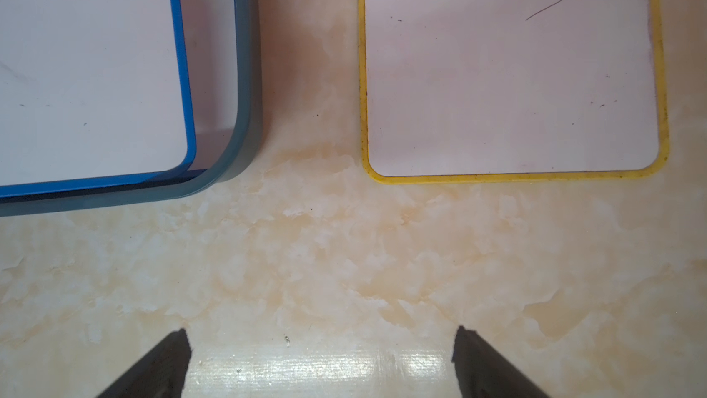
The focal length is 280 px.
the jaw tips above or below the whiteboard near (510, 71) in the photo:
below
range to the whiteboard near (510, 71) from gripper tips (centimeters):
23.7
